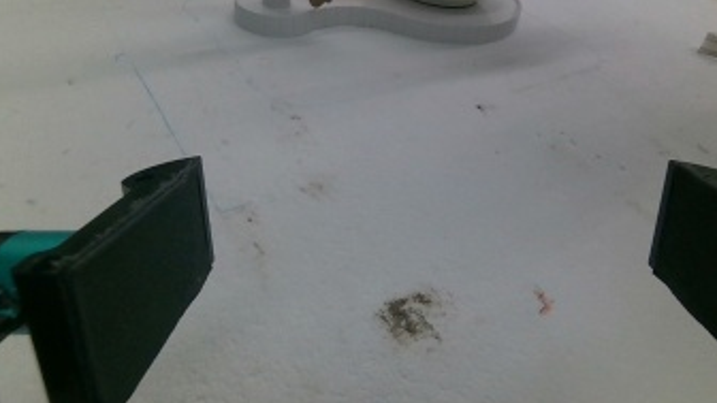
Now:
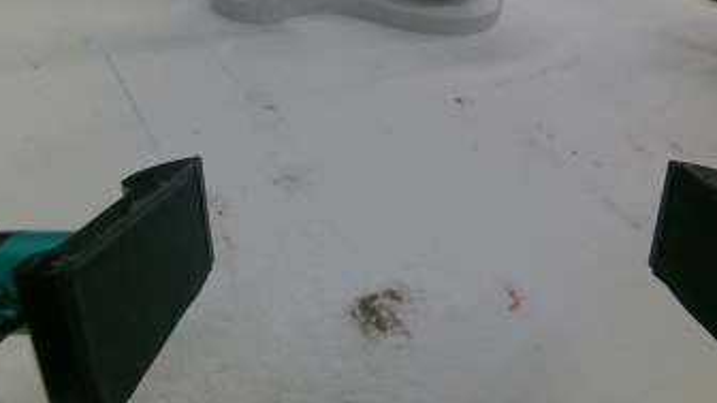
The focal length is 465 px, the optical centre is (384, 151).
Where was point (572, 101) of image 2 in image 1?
[594, 106]
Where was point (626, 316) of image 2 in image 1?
[658, 319]
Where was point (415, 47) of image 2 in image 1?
[434, 57]
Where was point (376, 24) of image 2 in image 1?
[395, 35]
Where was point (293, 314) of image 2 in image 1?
[324, 318]
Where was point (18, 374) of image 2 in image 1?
hidden
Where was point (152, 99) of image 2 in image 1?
[181, 111]
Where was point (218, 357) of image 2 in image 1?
[252, 360]
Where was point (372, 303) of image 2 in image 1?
[401, 307]
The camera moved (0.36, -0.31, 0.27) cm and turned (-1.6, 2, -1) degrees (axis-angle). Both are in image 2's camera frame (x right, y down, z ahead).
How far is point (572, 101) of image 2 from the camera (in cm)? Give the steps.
Match in image 1: (594, 106)
Lens distortion: small
Without the rotation = (594, 106) rotated by (1.6, -2, 1) degrees = (576, 97)
Parallax in x = 576 − 572 = 4 px, too small to triangulate
Estimated depth ≈ 31.6 cm
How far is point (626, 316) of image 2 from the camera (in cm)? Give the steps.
Match in image 1: (658, 319)
Lens distortion: small
Without the rotation = (658, 319) rotated by (1.6, -2, 1) degrees = (631, 306)
Parallax in y = 306 − 316 = -10 px
Pixels from centre = 306 − 151 = 155 px
Depth = (focal length × move down − pixels from centre × move ahead) / parallax = (465 × (-0.31) − 155 × 0.27) / (-10) = (-144.15 − 41.85) / (-10) = -186 / (-10) = 18.6 cm
